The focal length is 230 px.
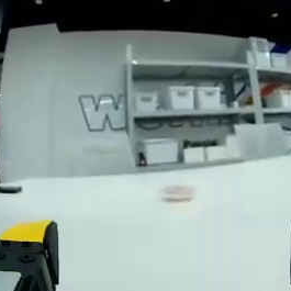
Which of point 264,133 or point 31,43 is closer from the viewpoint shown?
point 264,133

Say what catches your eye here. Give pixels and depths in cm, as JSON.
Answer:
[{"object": "bag", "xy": [179, 191], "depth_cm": 57.8}, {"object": "table", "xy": [149, 221], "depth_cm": 37.2}]

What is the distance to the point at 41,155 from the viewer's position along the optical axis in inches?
106.40

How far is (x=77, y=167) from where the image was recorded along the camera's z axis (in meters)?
2.569

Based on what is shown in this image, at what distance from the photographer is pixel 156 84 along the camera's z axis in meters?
3.012

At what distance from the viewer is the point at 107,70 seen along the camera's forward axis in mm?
3026

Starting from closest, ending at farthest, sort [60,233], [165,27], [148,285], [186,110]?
[148,285] < [60,233] < [186,110] < [165,27]

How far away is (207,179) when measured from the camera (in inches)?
32.94

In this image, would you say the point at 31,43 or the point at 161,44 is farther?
the point at 161,44

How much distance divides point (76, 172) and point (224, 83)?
7.942 ft

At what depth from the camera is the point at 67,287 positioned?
168mm

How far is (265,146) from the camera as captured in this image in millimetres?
1487

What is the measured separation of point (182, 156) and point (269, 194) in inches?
94.37

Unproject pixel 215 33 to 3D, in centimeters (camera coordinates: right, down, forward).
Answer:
(110.1, -179.1, 330.3)

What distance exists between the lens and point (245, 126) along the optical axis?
4.883ft

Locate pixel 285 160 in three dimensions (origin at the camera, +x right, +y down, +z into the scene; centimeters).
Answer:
(74.0, 9.7, 107.7)

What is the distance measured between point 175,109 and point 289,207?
7.259 feet

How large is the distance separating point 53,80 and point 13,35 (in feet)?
3.263
